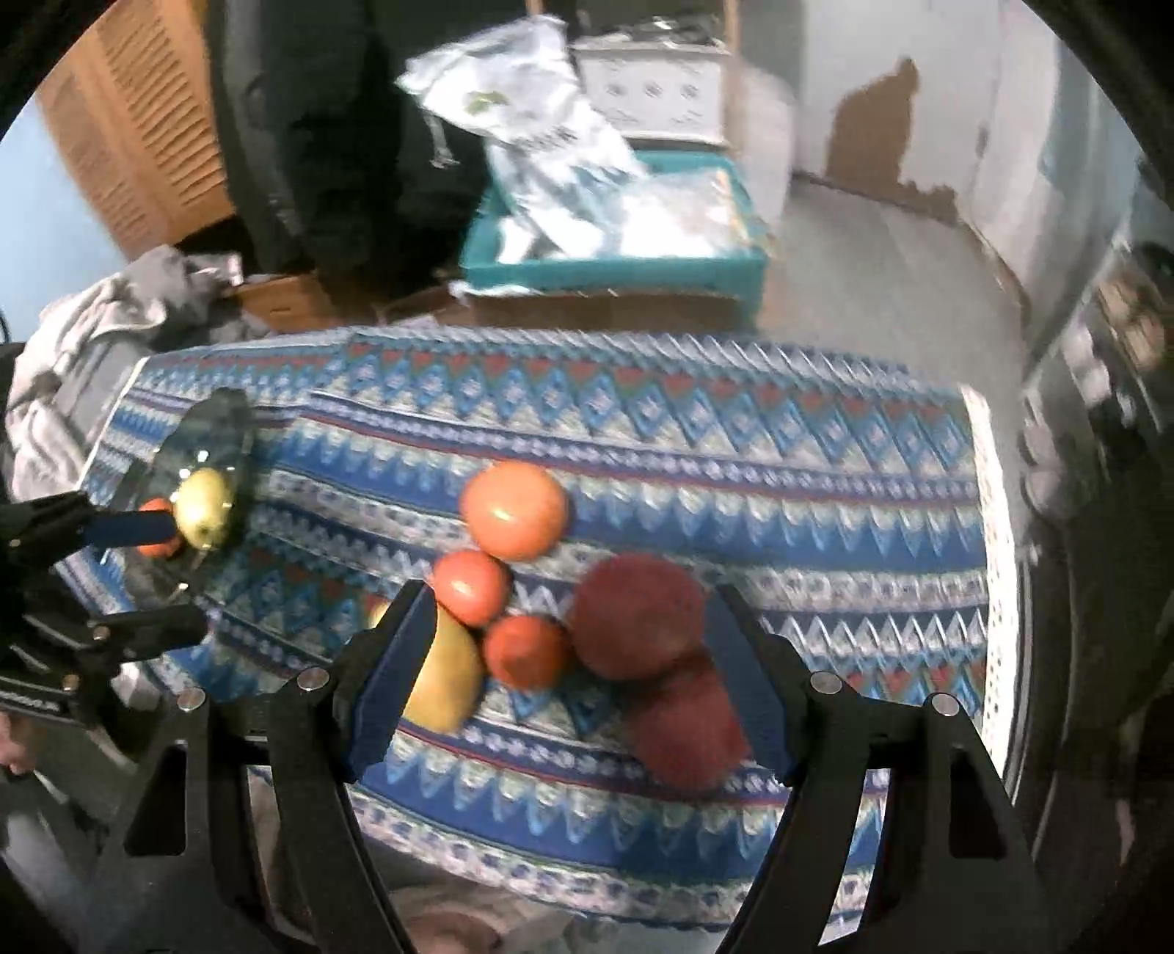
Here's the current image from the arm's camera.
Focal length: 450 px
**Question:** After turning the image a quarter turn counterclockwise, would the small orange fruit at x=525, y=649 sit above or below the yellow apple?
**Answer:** Above.

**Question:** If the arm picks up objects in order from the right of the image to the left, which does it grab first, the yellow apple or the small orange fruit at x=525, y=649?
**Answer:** The small orange fruit.

